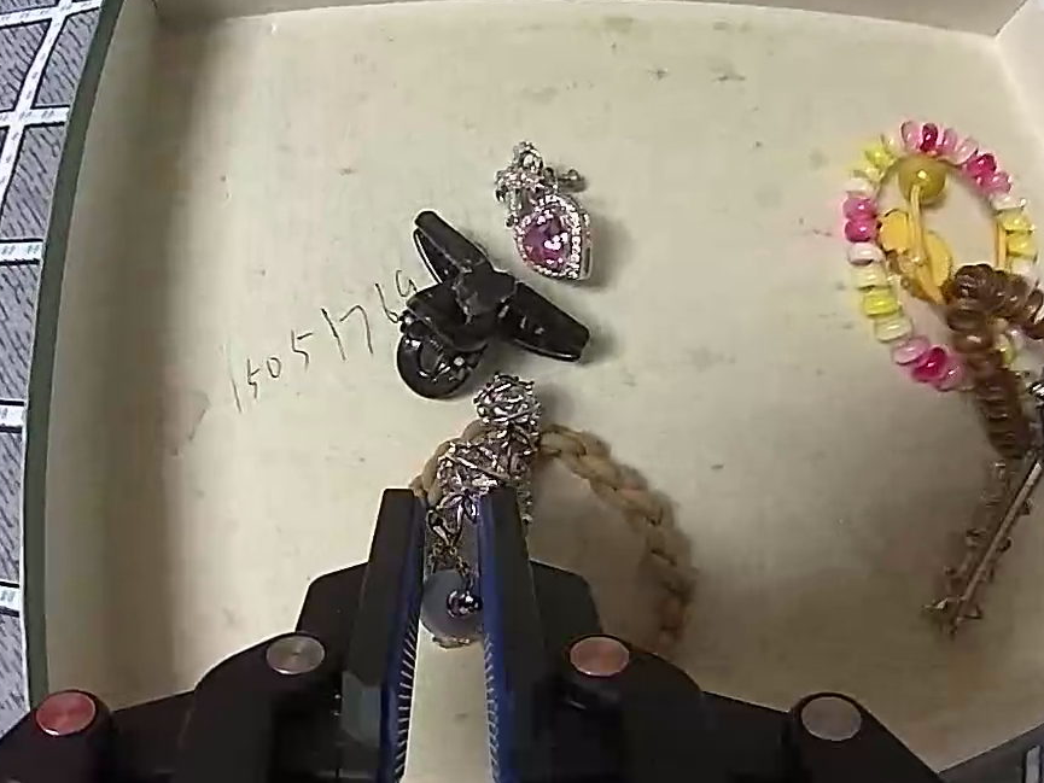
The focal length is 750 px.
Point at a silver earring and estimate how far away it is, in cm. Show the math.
Pixel: (549, 227)
Opposite edges: (506, 217), (582, 207)
Size in pixels = sqrt((582 - 506)^2 + (217 - 207)^2) = 77 px
Physical size ≈ 1.7 cm
Distance = focal length * physical size / size in pixels = 750 * 1.7 / 77 = 16.6 cm
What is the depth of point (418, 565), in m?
0.103
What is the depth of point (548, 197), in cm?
15.9
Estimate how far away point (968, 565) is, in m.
0.140
